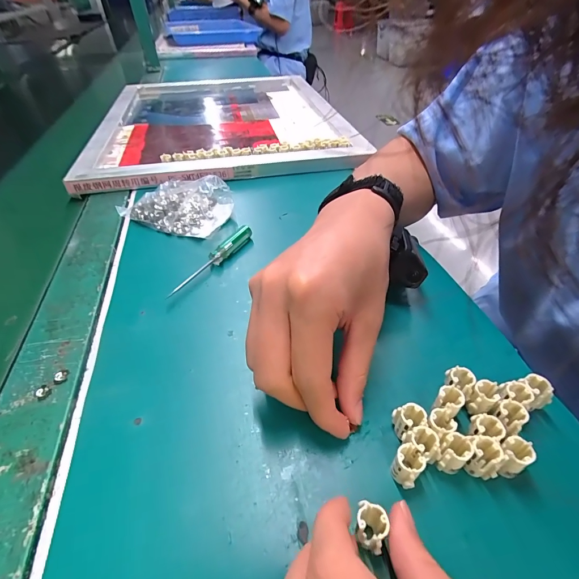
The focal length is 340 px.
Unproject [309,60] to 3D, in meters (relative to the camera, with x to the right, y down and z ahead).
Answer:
(0.091, -1.035, 1.517)

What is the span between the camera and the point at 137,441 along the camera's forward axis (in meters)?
0.203

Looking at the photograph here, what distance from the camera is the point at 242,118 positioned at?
64.0cm

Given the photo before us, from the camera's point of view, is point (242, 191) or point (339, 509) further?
point (242, 191)

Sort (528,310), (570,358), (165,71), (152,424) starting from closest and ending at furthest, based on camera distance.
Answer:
(152,424) → (570,358) → (528,310) → (165,71)

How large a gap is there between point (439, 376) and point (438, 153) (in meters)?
0.220

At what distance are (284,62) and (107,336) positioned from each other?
159.8 cm

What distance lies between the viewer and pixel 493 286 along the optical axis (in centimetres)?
46.3

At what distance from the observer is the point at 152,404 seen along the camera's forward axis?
0.221m

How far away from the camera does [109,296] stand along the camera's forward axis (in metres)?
0.297

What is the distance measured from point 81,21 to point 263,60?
1104 mm

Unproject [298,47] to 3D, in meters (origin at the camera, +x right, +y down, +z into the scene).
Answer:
(0.038, -1.051, 1.458)

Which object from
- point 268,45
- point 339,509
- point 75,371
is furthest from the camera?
point 268,45

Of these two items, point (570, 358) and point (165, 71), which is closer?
point (570, 358)

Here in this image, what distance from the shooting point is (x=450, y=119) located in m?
0.307

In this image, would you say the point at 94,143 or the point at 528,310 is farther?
the point at 94,143

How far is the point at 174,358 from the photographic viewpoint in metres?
0.248

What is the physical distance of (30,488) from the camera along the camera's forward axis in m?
0.183

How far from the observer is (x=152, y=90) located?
73.6 cm

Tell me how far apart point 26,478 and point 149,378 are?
3.16 inches

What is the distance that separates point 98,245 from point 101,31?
73.17 inches

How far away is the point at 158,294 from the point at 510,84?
34.2cm

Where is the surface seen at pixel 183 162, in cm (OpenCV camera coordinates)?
(-14.2, -16.9, 44.9)
